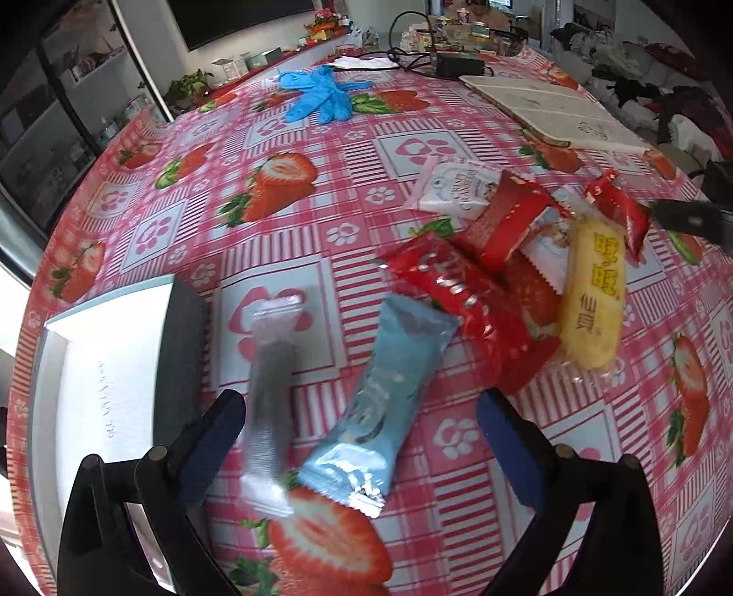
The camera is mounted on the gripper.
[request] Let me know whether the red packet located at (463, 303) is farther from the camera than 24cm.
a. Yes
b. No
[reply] b.
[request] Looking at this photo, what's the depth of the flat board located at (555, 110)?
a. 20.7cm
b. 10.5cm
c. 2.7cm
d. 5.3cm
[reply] a.
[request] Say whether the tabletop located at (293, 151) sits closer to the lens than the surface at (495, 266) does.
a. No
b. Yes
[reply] a.
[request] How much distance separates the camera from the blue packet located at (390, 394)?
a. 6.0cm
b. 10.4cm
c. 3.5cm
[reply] b.
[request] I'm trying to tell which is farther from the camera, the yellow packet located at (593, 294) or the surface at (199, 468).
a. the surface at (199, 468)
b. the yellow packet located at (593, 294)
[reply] b.
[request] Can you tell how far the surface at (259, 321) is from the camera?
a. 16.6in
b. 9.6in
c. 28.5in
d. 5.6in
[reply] d.
